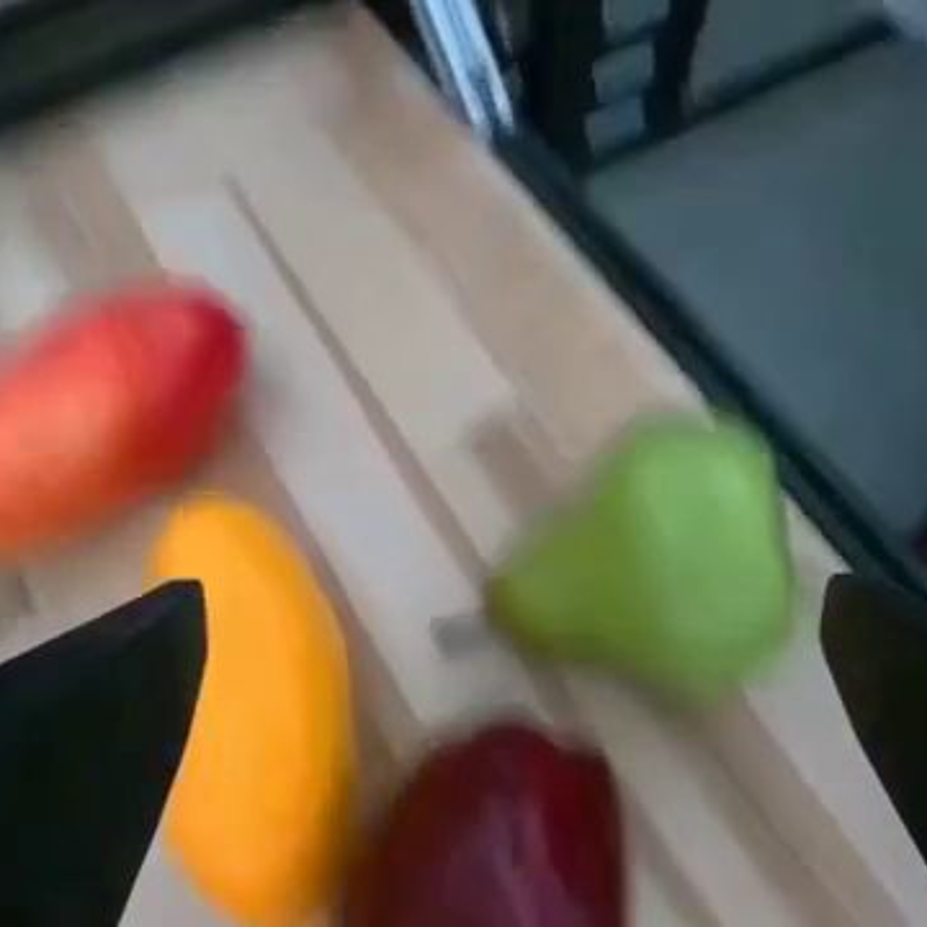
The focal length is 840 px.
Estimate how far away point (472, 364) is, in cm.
30.5
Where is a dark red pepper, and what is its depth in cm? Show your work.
Position in the image: (482, 830)
Endpoints: (377, 823), (621, 823)
Span in pixels = 621 - 377 = 244 px
Physical span ≈ 5.8 cm
Distance from the camera = focal length · physical span / span in pixels = 840 · 5.8 / 244 = 20.0 cm
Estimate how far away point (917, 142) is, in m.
1.43
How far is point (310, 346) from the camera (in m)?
0.31
